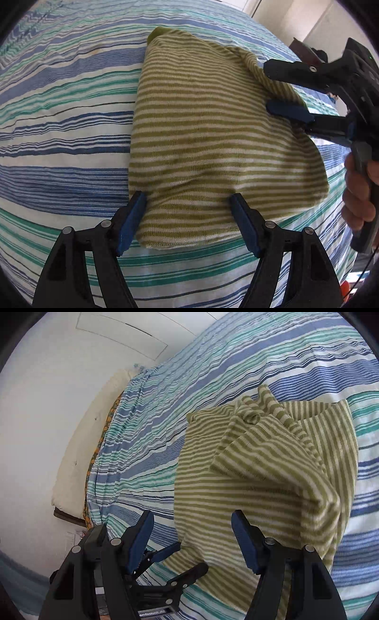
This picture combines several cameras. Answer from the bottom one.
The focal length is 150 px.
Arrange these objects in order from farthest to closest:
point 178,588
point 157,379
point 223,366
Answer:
point 157,379, point 223,366, point 178,588

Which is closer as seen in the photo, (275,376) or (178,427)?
(275,376)

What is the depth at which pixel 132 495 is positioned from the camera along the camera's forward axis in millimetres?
504

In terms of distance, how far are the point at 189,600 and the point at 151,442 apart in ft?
1.69

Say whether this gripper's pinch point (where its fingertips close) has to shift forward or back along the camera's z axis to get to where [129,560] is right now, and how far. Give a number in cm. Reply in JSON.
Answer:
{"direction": "back", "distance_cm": 6.7}

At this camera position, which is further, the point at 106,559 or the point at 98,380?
the point at 98,380

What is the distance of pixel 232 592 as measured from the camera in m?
0.12

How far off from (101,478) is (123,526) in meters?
0.49

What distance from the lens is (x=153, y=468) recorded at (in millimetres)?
438

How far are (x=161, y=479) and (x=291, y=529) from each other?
0.31m

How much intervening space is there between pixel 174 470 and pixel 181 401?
27.7 cm

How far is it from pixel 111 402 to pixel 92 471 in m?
0.72

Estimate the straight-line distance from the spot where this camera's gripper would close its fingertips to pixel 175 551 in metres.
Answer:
0.12

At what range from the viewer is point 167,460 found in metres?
0.38

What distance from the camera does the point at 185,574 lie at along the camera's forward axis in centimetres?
14.0

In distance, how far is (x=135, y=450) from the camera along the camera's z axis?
69.2 cm

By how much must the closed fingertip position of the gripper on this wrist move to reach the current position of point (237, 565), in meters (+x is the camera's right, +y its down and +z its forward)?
(0.051, 0.067, 0.009)

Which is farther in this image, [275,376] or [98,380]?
[98,380]

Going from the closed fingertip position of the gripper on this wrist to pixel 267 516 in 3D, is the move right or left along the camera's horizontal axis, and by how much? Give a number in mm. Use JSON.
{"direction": "right", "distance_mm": 77}

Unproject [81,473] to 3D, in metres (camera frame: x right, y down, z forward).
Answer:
(-0.880, -0.011, 0.925)

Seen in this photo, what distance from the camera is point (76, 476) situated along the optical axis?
91.0cm

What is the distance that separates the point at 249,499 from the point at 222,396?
23.2cm

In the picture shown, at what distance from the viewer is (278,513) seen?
0.12 metres

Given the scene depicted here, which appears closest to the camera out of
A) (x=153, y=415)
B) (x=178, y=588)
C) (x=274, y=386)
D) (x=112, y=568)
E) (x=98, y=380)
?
(x=112, y=568)

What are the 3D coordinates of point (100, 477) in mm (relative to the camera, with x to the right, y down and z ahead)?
(-595, 18, 824)

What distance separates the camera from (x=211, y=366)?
1.245 feet

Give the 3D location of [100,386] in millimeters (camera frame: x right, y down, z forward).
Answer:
(-1006, -974, 1167)
